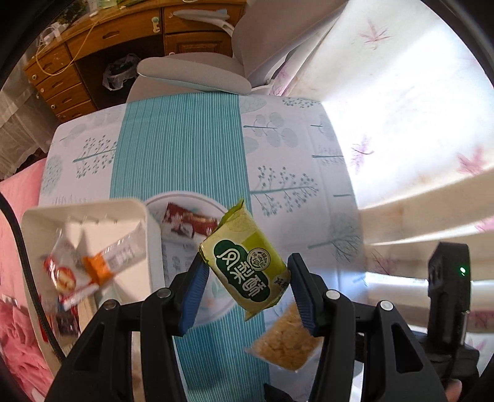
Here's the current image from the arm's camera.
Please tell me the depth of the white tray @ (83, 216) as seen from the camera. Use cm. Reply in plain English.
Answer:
From the viewpoint of this photo, the white tray @ (83, 216) is 20.9 cm away.
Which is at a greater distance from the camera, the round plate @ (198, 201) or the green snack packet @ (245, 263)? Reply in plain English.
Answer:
Between the green snack packet @ (245, 263) and the round plate @ (198, 201), the one that lies farther from the camera is the round plate.
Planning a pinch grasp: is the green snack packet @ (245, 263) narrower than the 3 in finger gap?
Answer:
Yep
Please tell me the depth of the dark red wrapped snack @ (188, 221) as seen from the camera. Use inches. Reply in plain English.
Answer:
The dark red wrapped snack @ (188, 221) is at a depth of 10.2 in.
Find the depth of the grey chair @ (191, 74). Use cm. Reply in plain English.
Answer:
The z-distance from the camera to the grey chair @ (191, 74) is 27.8 cm.
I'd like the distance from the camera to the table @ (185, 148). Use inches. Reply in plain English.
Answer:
In camera coordinates, the table @ (185, 148) has a depth of 11.7 in.
